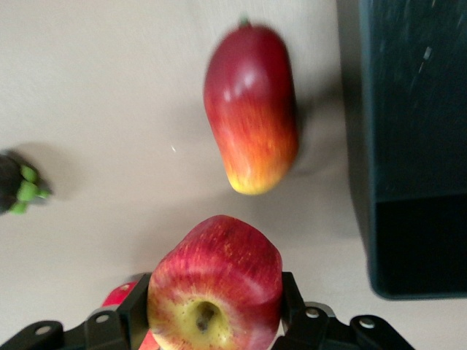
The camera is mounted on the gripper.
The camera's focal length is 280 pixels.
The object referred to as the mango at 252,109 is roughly 11 cm long.
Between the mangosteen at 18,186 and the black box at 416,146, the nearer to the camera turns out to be the black box.
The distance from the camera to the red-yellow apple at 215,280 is 12 cm.
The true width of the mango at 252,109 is 6 cm.
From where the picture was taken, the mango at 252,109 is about 17 cm away.
